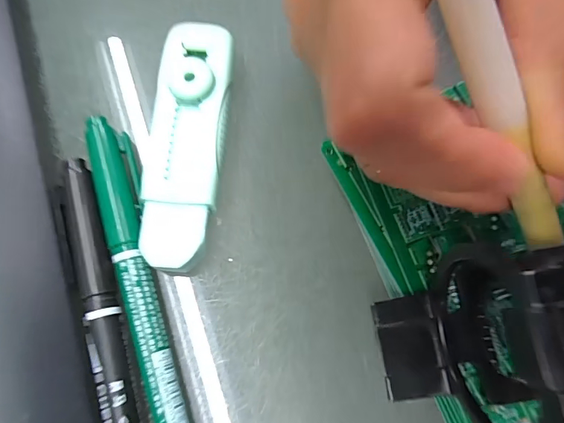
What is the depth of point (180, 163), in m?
0.138
